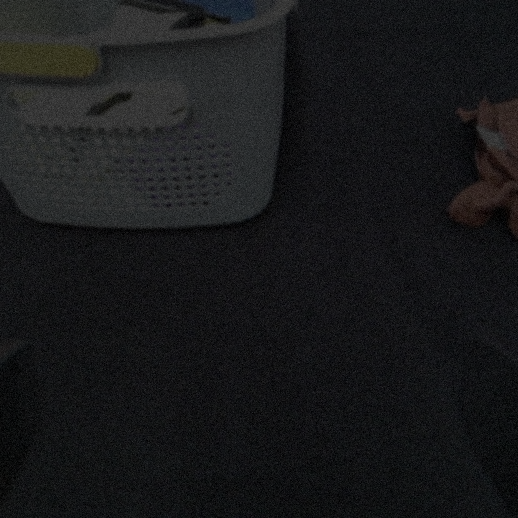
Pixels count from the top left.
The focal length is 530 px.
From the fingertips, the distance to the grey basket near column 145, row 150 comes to 28.0 cm.
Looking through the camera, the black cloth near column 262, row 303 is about 40.3 cm away.
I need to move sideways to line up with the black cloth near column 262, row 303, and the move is 1.4 cm right.
